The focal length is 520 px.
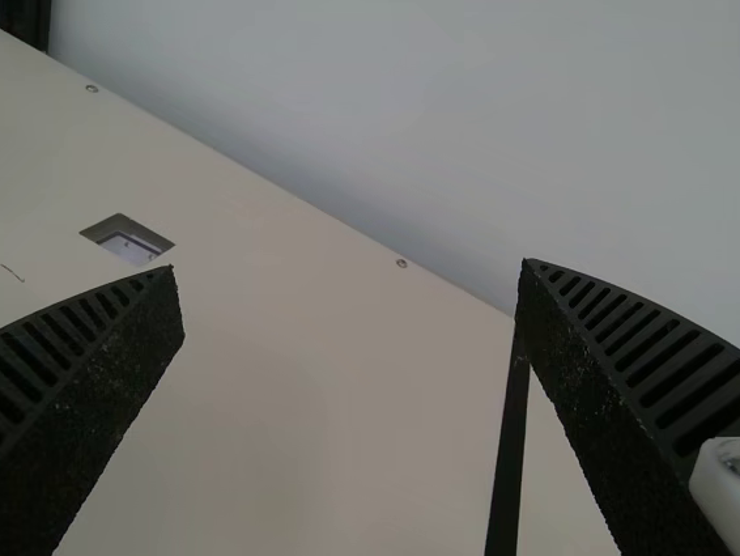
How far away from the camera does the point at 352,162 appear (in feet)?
2.146

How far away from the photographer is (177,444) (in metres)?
0.331

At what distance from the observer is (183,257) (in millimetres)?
470

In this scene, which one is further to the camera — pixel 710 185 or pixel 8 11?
pixel 8 11

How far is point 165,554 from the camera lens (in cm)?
27.8

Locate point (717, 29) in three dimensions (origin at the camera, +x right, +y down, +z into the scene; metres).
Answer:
(0.331, -0.237, 0.479)

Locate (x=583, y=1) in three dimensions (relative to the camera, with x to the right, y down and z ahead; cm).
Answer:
(21.2, -27.4, 50.3)

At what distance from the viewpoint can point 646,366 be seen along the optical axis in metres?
0.079

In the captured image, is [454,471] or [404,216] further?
[404,216]

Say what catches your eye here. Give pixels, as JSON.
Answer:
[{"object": "scanner window", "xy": [127, 238]}]

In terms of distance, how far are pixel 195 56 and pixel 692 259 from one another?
65.2 centimetres

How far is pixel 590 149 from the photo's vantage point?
1.851ft

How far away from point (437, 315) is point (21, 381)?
501mm

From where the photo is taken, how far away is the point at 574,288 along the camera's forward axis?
0.101m

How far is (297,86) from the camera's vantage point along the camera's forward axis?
0.630 m

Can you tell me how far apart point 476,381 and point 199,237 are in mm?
305

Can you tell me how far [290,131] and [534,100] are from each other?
0.975 ft

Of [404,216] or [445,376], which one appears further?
[404,216]
